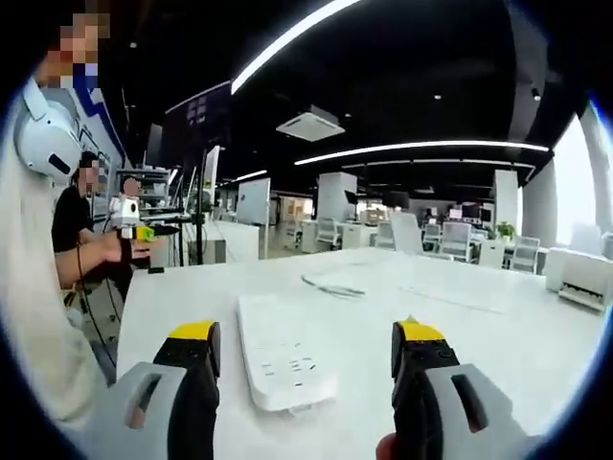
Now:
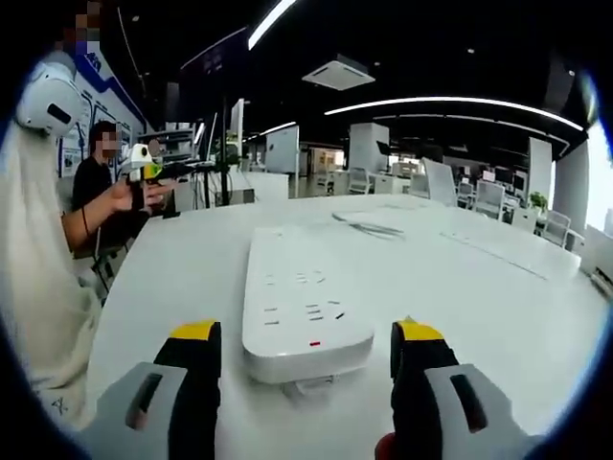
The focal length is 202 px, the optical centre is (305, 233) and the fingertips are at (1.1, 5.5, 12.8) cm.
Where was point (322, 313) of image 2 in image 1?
[300, 366]
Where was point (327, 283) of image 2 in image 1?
[302, 345]
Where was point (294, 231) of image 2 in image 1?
[271, 297]
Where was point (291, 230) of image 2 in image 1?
[269, 298]
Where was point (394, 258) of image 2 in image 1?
[356, 317]
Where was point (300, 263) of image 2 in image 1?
[280, 329]
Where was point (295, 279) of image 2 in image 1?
[279, 343]
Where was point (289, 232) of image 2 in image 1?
[268, 301]
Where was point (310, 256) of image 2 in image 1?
[288, 323]
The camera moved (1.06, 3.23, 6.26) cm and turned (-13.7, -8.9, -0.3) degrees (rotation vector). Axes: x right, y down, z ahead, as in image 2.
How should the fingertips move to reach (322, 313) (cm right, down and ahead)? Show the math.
In image 1: (300, 366)
Lens distortion: too large to triangulate
Depth ~ 10.9 cm
Right of the camera ~ 1.0 cm
Down from the camera ~ 4.6 cm
From the fingertips = (right, down, depth) - fingertips = (1.0, 4.6, 10.9) - (1.1, 5.5, 12.8) = (-0.1, -0.9, -1.9) cm
Is that point where the fingertips would close? yes
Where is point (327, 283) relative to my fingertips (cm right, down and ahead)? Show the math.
In image 1: (302, 345)
Lens distortion: too large to triangulate
Depth ~ 14.1 cm
Right of the camera = (x - centre x) * depth / focal length = (327 - 305) * 14.1 / 202 = 1.5 cm
Down from the camera = (y - centre y) * depth / focal length = (283 - 233) * 14.1 / 202 = 3.5 cm
From the fingertips = (right, down, depth) - fingertips = (1.5, 3.5, 14.1) - (1.1, 5.5, 12.8) = (0.4, -2.0, 1.3) cm
Is that point where the fingertips would close? no
